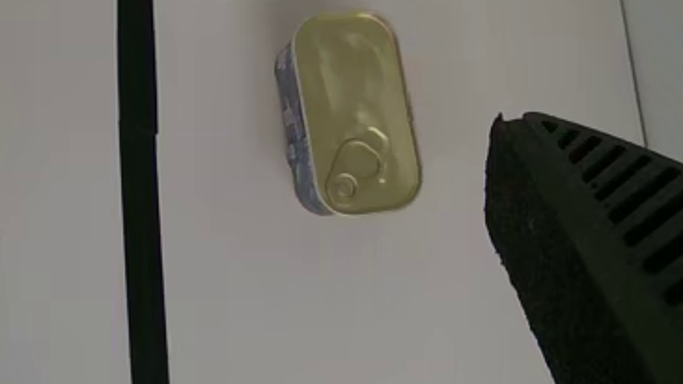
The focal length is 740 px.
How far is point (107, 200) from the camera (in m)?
0.363
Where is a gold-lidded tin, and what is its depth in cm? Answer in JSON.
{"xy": [340, 77], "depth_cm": 35.8}
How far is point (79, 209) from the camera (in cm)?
35.9
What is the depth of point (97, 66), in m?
0.376
